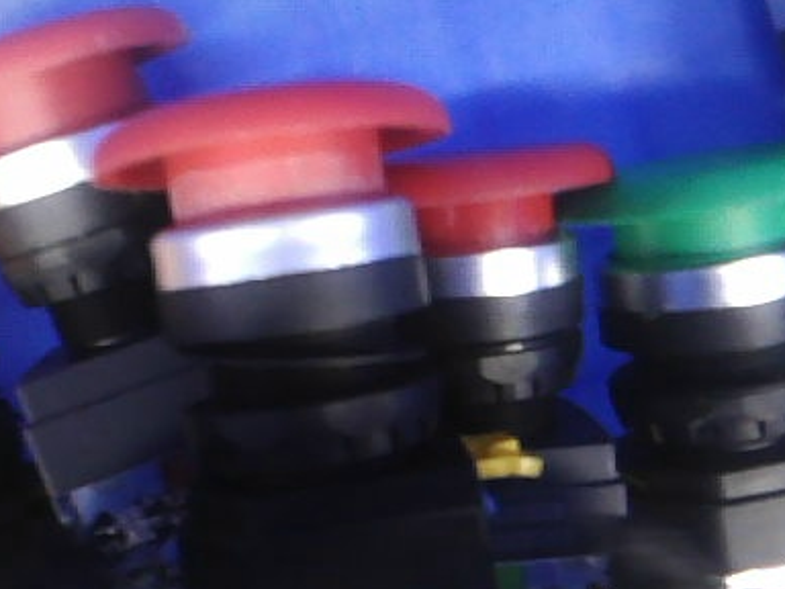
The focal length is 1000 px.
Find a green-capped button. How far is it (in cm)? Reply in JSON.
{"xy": [714, 209], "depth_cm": 12.2}
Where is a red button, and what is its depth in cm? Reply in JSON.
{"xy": [64, 76], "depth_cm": 11.8}
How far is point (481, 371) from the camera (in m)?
0.127
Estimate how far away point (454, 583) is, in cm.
9.9
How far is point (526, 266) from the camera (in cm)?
12.4
